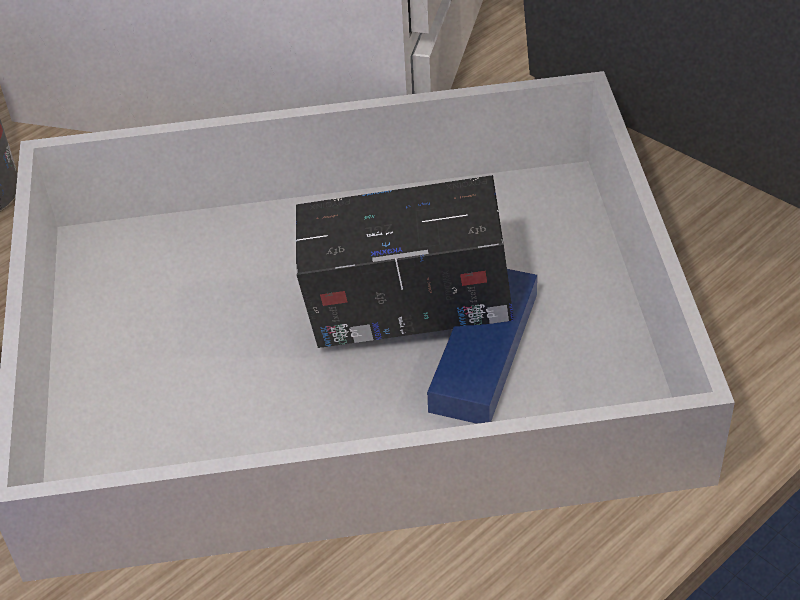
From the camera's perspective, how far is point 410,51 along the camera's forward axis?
94.4cm

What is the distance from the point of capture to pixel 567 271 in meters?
0.921

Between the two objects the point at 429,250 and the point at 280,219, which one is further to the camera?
the point at 280,219

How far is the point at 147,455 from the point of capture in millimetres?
830

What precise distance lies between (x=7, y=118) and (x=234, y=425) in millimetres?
373

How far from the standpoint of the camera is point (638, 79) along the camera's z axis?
3.206 ft

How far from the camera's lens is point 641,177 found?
2.870 feet

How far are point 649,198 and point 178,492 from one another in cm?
34.4

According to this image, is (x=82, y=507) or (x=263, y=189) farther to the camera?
(x=263, y=189)

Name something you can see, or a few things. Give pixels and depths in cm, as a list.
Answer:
- block (481,359): 84.3 cm

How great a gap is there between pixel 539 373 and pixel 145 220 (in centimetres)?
30.8

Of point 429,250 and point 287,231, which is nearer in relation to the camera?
point 429,250

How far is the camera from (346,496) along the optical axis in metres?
0.759

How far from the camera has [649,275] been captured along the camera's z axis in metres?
0.860

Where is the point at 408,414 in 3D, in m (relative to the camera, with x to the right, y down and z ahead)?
(0.005, 0.070, 0.843)

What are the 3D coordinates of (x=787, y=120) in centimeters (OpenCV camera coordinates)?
(25.3, -11.7, 90.2)

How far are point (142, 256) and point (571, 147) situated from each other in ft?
1.024

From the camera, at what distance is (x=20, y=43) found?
1.005m
